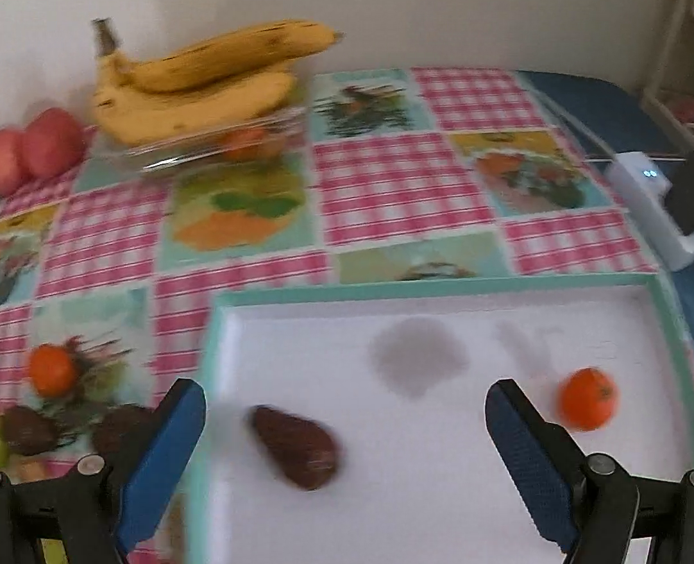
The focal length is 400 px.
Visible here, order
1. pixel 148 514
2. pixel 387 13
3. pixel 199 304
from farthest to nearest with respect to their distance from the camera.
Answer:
pixel 387 13 > pixel 199 304 > pixel 148 514

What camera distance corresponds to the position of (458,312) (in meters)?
0.232

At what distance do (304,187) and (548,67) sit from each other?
1.227 ft

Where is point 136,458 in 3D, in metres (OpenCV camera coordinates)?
(-0.045, 0.038, 0.070)

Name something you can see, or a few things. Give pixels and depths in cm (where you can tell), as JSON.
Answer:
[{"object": "bananas", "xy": [204, 94], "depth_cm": 27.5}, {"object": "clear dish", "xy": [210, 151]}, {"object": "white tray", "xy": [473, 511], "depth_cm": 17.1}, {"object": "dark pear-shaped fruit", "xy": [297, 446], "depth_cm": 16.8}]

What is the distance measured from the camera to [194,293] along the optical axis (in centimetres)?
24.4

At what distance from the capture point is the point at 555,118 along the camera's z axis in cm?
34.8

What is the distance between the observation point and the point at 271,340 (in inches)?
8.93

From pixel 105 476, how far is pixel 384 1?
436 mm

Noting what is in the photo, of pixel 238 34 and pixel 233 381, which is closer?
pixel 233 381

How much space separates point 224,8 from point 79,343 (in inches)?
13.31

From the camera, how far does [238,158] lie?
0.306m

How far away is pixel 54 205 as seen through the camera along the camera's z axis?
30.6cm

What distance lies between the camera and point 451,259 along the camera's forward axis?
0.250m

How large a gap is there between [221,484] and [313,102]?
0.340 meters

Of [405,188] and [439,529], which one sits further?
[405,188]

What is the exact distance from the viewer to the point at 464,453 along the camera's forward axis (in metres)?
0.188

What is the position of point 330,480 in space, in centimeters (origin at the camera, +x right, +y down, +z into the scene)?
(-0.8, 9.4, 16.9)
